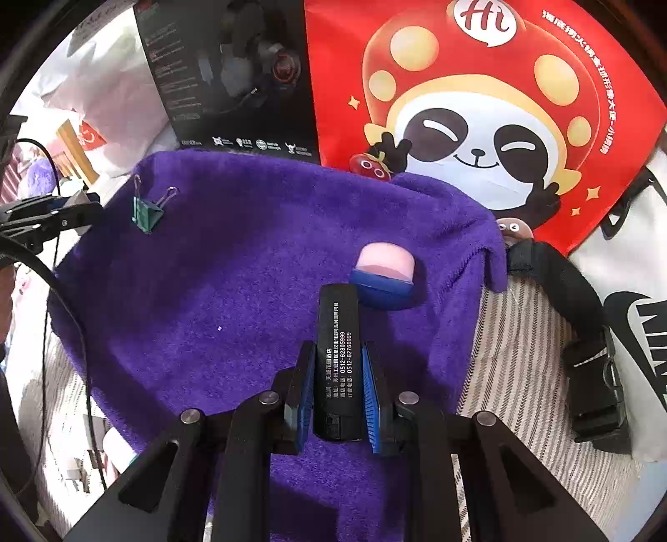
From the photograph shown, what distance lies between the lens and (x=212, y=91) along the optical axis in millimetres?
169

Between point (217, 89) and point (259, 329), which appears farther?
point (217, 89)

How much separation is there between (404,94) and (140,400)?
257mm

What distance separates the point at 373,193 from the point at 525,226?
0.383ft

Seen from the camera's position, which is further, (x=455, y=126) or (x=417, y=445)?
(x=455, y=126)

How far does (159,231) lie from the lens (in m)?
0.19

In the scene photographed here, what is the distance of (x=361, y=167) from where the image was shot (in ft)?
0.57

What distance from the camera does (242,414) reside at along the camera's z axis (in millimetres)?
65

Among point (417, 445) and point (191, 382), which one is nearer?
point (417, 445)

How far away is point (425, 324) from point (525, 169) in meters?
0.12

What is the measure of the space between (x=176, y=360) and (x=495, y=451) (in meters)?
0.17

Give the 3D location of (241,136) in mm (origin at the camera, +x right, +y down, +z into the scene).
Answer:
(-99, -148, 215)

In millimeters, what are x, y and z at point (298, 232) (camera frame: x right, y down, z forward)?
(-28, -36, 176)

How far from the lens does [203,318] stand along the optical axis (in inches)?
5.89

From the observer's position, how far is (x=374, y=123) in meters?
0.14

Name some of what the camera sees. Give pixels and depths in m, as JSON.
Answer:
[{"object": "red panda bag", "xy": [479, 104], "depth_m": 0.099}, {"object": "pink-and-blue eraser", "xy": [385, 273], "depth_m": 0.141}, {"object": "black rectangular stick", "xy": [337, 359], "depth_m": 0.107}]

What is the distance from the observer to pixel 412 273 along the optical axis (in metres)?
0.14

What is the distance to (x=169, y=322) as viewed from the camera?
0.488 ft
